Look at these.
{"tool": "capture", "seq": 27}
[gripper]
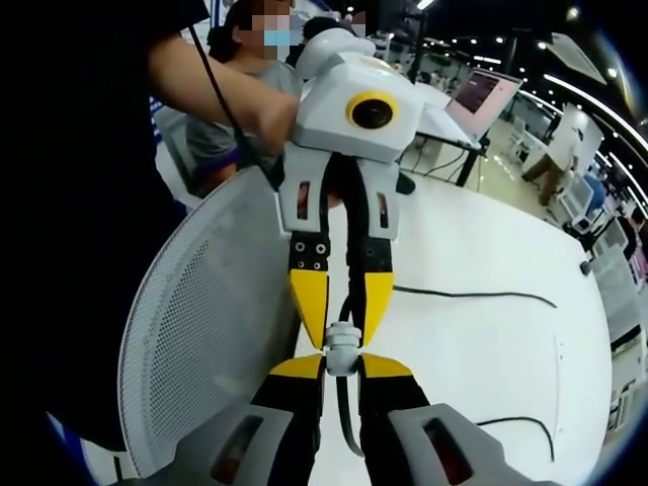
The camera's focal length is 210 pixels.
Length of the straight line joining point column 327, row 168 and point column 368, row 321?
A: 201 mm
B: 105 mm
B
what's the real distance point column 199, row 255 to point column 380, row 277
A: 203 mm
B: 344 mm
A
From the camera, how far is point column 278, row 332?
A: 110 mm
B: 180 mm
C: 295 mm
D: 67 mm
C
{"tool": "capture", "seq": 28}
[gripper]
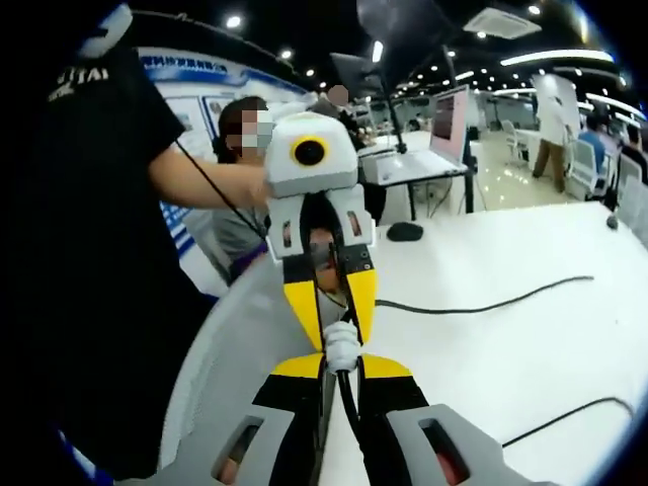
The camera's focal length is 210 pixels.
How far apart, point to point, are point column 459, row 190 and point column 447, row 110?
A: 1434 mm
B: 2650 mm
A
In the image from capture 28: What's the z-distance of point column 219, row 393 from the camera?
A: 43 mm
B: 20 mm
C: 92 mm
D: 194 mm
D
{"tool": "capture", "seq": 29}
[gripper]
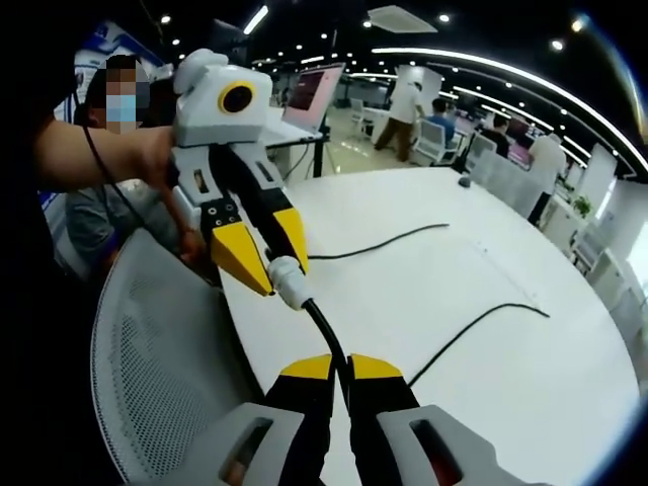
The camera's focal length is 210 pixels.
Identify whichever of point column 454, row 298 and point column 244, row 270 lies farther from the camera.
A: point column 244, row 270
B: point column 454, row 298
B
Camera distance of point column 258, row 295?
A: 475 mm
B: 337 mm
B
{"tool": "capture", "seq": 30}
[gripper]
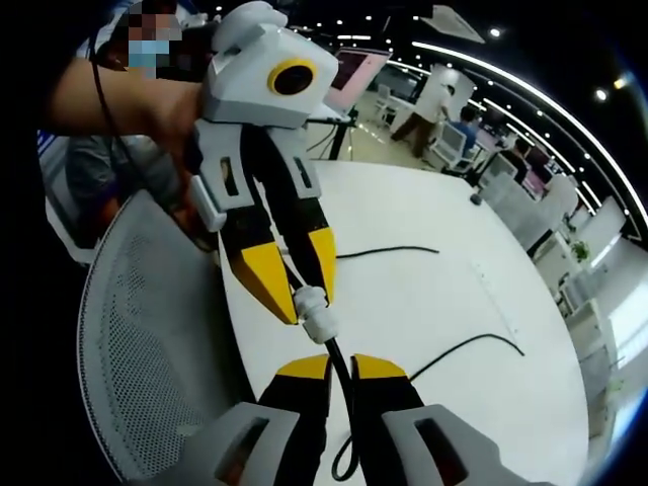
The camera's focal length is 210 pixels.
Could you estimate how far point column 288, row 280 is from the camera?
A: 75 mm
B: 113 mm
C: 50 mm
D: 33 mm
B
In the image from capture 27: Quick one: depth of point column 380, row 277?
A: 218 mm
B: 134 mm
B
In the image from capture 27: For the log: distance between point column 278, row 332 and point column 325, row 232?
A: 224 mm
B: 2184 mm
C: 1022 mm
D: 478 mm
A
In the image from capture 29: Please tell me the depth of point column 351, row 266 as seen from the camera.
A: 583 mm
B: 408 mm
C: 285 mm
B
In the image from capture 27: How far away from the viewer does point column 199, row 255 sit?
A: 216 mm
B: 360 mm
A
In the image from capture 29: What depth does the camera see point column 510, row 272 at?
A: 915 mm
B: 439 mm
B
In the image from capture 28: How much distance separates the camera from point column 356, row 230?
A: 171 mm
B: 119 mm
A
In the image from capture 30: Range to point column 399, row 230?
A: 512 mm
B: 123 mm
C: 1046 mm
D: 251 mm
A
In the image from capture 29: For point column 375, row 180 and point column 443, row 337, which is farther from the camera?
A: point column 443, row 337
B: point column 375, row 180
B
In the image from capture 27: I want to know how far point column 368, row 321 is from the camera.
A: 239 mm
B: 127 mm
B
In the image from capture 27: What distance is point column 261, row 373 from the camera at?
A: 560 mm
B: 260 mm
B
